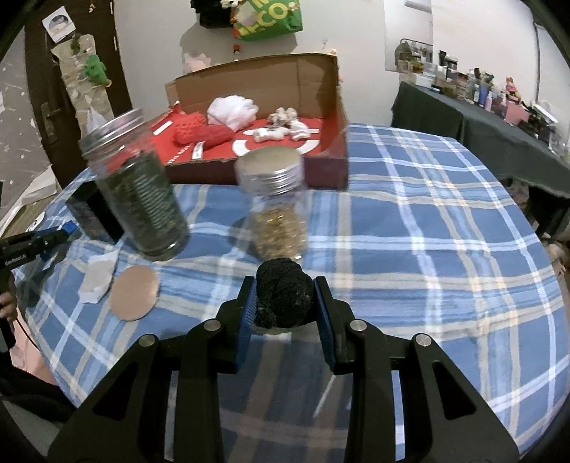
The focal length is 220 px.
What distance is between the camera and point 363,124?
1.278 ft

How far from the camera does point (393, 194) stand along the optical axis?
212 millimetres

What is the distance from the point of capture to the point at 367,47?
2.657ft

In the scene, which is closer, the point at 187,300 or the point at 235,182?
the point at 187,300

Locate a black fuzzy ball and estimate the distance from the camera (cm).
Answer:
[283,294], 9.9 cm

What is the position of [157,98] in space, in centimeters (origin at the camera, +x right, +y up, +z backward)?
(-89.3, 91.3, -118.1)

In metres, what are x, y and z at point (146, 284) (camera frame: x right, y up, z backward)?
(-0.111, -0.046, -0.150)

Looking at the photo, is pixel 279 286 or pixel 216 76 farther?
pixel 216 76

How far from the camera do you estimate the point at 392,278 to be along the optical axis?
0.133 meters

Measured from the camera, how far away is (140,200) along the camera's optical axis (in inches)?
5.40

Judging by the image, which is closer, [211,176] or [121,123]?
[121,123]

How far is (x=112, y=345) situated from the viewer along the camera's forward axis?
114 millimetres

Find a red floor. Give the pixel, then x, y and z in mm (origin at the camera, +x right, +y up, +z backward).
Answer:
(322,134), at (66, 156, -343)

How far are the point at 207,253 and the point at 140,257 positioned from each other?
0.072 meters

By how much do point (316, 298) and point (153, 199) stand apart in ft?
0.441

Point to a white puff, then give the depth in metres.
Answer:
(233, 110), 0.344 metres

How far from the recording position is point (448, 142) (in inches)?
12.08

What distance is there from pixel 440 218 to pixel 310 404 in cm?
19.8

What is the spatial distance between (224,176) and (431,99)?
2.826ft

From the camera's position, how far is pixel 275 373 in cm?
10.6
